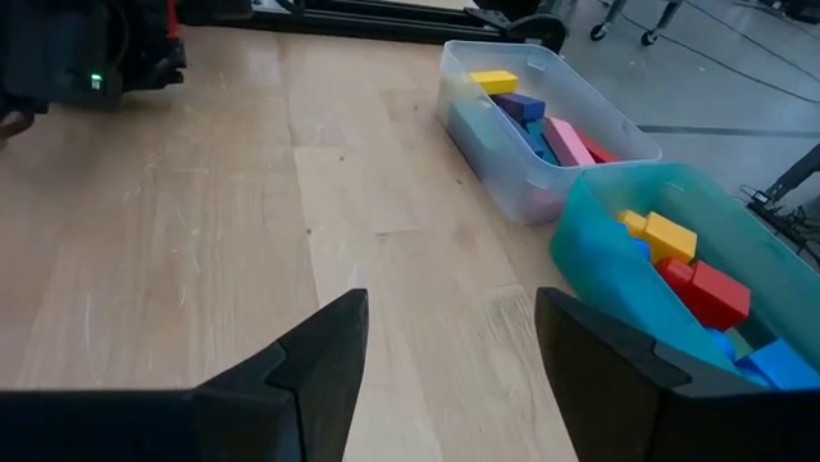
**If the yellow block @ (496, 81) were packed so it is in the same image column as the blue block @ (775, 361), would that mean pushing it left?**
no

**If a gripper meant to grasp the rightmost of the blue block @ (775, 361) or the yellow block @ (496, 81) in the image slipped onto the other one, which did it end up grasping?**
the yellow block

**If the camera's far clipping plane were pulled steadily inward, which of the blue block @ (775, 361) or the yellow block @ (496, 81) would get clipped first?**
the yellow block

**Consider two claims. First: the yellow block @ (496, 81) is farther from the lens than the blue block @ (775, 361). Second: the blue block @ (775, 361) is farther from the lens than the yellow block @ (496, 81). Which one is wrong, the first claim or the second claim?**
the second claim

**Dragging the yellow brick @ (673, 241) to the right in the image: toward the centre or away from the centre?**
away from the centre

